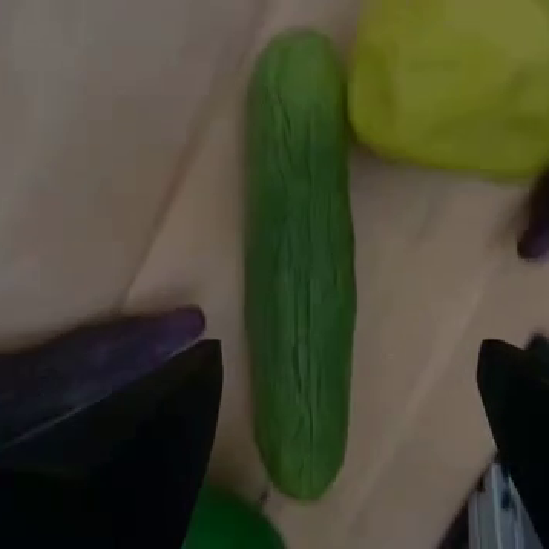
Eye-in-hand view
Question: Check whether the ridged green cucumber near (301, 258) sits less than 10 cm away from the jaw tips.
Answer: Yes

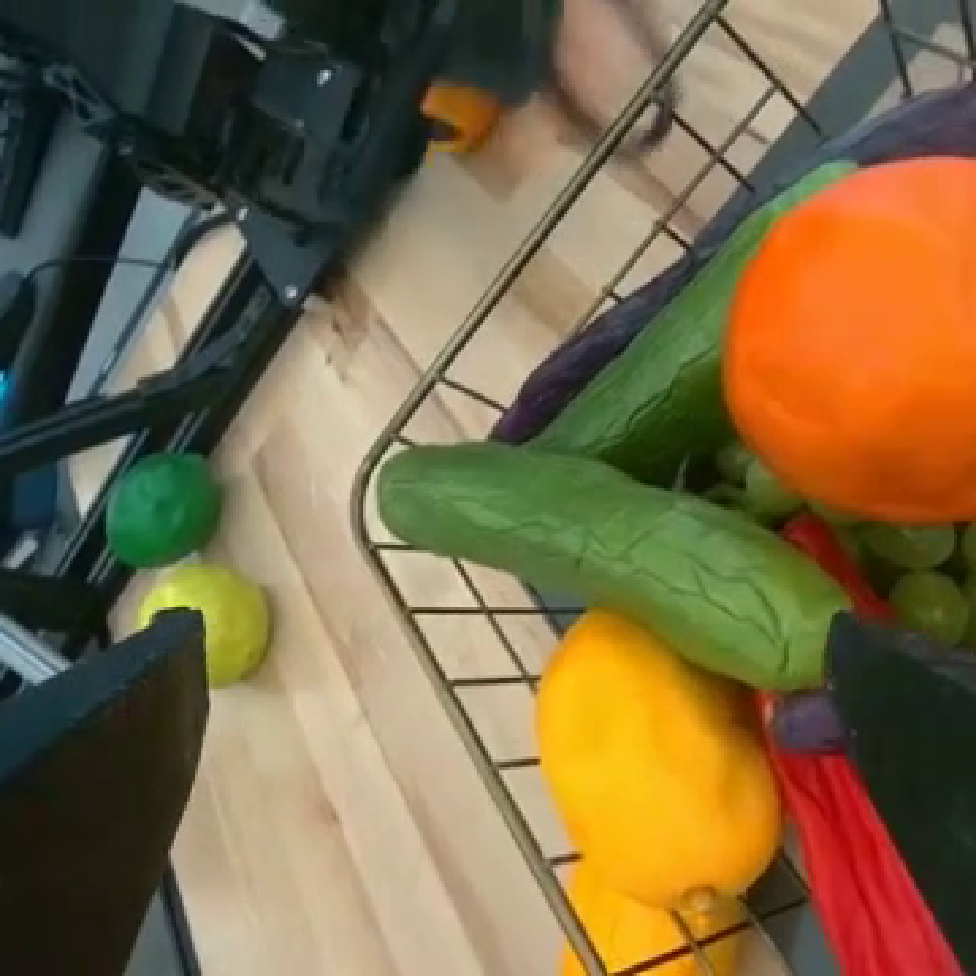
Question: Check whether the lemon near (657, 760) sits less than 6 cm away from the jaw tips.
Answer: No

